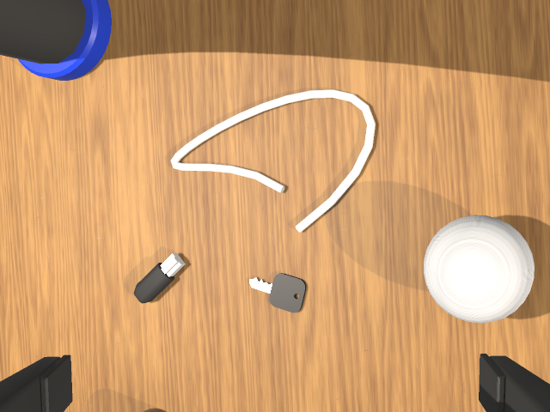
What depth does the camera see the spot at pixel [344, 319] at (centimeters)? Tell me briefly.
That's 50.1cm.
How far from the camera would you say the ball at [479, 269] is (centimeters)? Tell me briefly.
I'd estimate 39.9cm.
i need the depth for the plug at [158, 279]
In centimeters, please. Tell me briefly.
That's 54.6cm.
